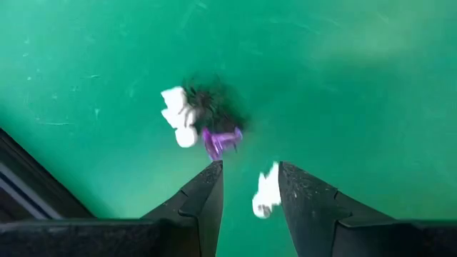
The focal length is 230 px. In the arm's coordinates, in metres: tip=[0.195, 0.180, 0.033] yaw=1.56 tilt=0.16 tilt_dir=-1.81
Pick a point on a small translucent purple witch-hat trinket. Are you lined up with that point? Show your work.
Small translucent purple witch-hat trinket: at (218, 141)
Spot straight below the gripper: (256, 142)
Error right in the image: about -0.023 m
Error up in the image: about 0.002 m
Image right, in the arm's axes = (cos(yaw), sin(yaw)) = (cos(1.56), sin(1.56)) = (0.011, 1.000)
Image up, in the arm's axes = (-sin(yaw), cos(yaw)) = (-1.000, 0.011)
Move = error right * image right + error up * image up = -0.023 * (0.011, 1.000) + 0.002 * (-1.000, 0.011) = (-0.002, -0.023) m
Goal = tip + move = (0.195, 0.180) + (-0.002, -0.023) = (0.193, 0.157) m
Distance to move = sqrt((-0.002)^2 + (-0.023)^2) = 0.023 m
Lined up (within 0.02 m)? 0.023 >= 0.02, so no
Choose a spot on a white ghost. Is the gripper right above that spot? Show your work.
White ghost: at (267, 197)
Spot straight below the gripper: (256, 142)
Error right in the image: about 0.008 m
Error up in the image: about -0.041 m
Image right, in the arm's axes = (cos(yaw), sin(yaw)) = (cos(1.56), sin(1.56)) = (0.011, 1.000)
Image up, in the arm's axes = (-sin(yaw), cos(yaw)) = (-1.000, 0.011)
Move = error right * image right + error up * image up = 0.008 * (0.011, 1.000) + (-0.041) * (-1.000, 0.011) = (0.041, 0.008) m
Goal = tip + move = (0.195, 0.180) + (0.041, 0.008) = (0.236, 0.188) m
Distance to move = sqrt(0.041^2 + 0.008^2) = 0.042 m
Lined up (within 0.02 m)? 0.042 >= 0.02, so no
